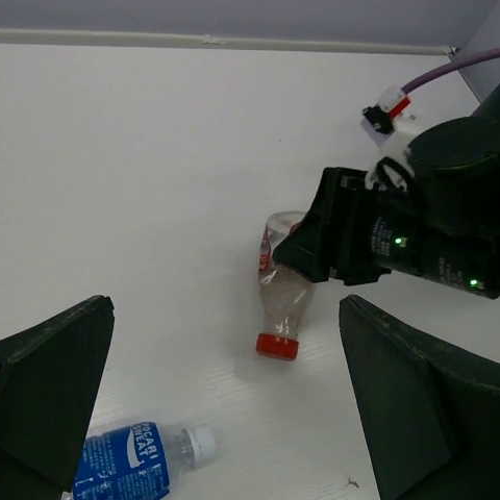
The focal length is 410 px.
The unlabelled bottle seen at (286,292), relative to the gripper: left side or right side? right
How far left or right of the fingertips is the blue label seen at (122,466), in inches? left by 3in
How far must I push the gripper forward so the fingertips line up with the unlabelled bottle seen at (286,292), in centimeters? 15cm
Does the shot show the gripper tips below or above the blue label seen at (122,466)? above
